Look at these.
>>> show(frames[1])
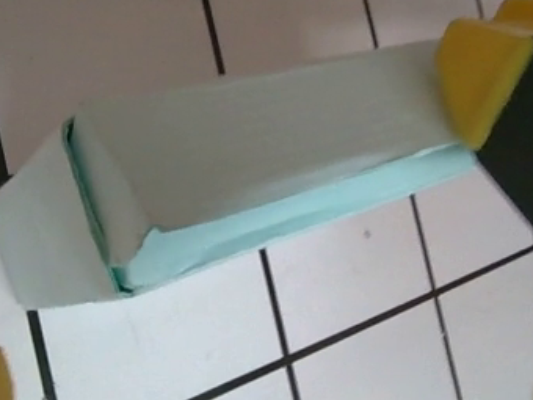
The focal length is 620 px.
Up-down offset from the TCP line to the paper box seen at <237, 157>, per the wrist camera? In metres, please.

Up 0.012 m.

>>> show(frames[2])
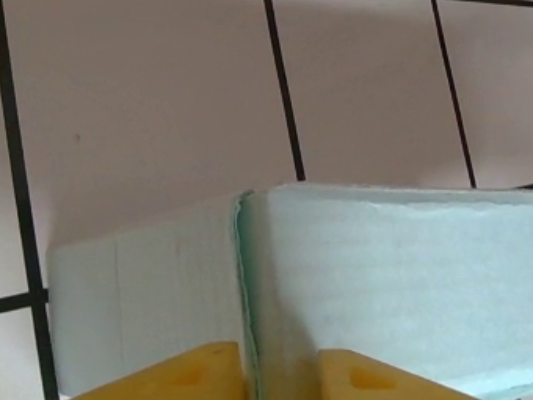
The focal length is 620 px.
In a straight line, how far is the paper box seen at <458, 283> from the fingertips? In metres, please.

About 0.042 m.

